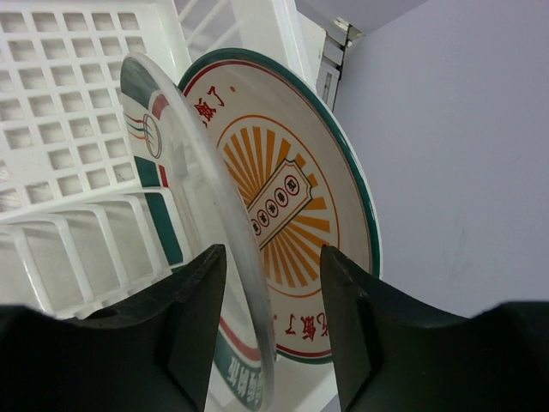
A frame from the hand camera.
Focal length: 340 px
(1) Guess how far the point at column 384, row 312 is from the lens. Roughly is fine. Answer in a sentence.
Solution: The depth is 7 cm.
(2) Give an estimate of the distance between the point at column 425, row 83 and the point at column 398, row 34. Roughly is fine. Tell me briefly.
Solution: Somewhere around 9 cm.
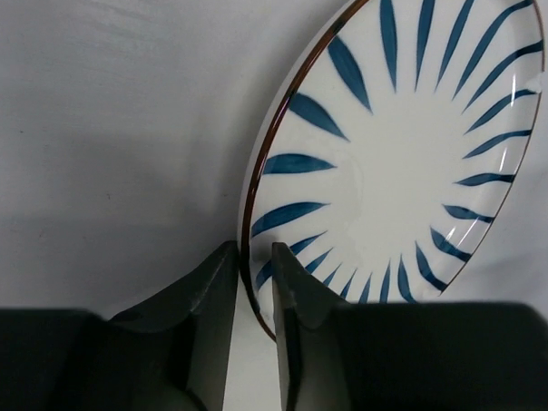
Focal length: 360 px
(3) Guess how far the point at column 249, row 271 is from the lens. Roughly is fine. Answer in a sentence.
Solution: The depth is 14 cm.
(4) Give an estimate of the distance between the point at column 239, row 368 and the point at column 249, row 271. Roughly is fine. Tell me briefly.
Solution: Somewhere around 7 cm.
